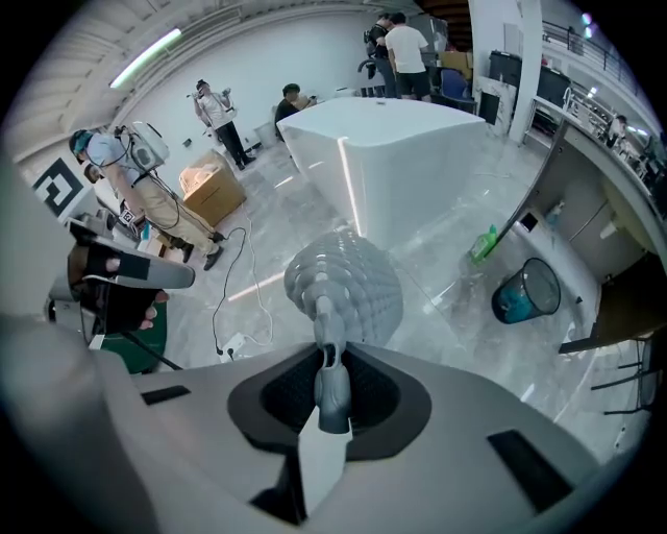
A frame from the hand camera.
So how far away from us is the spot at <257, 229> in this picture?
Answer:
I'd estimate 1.31 m.
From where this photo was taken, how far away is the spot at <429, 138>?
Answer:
0.40 m or so.
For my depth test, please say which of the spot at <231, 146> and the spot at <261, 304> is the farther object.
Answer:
The spot at <231, 146>, I'd say.
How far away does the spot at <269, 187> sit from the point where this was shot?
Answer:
I'd say 1.67 m.
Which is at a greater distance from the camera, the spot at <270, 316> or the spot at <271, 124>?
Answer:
Probably the spot at <271, 124>.
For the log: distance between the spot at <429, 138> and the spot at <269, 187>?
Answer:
approx 1.72 m
